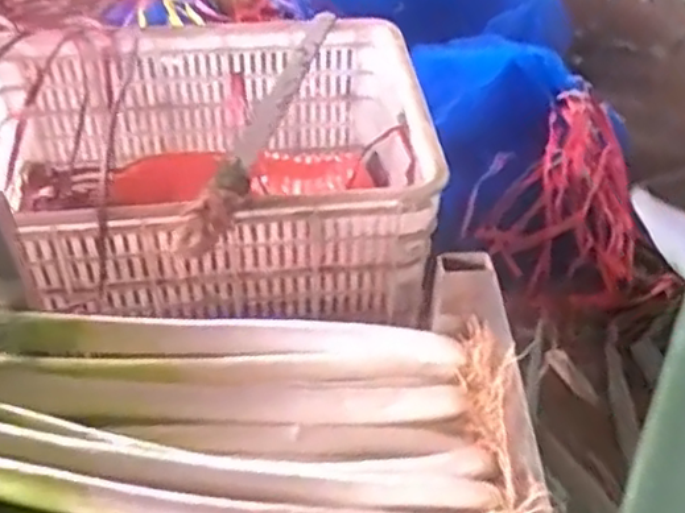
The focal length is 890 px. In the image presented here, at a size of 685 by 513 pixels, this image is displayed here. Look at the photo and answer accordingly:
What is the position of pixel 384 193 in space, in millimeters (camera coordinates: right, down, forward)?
(41, -61, 851)

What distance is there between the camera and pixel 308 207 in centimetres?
84.7

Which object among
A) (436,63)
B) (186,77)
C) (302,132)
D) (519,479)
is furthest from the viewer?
(436,63)

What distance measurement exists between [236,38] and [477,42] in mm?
458

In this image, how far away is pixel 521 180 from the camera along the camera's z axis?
1.204 metres

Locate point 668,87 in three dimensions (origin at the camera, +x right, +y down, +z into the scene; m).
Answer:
(0.590, -0.306, 1.593)

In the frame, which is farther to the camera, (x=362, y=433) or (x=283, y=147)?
(x=283, y=147)

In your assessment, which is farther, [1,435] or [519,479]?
[519,479]

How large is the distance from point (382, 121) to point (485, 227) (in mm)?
194

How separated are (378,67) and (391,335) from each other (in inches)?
18.56

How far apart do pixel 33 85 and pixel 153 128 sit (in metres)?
0.170

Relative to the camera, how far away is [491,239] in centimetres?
116.8

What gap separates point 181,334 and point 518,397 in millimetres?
257

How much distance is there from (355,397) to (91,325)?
0.204 meters

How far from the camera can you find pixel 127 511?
21.42 inches

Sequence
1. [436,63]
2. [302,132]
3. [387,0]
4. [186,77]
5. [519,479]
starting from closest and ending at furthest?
[519,479] < [186,77] < [302,132] < [436,63] < [387,0]

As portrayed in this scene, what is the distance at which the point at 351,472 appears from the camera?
0.620 metres

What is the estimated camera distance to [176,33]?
99.1cm

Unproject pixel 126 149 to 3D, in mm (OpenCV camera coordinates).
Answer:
(-269, -133, 1098)

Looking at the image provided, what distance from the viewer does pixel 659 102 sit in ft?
5.254

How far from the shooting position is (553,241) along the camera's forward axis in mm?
1155

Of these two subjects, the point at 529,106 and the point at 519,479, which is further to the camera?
the point at 529,106

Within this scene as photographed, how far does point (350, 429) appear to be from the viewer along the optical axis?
0.669 metres
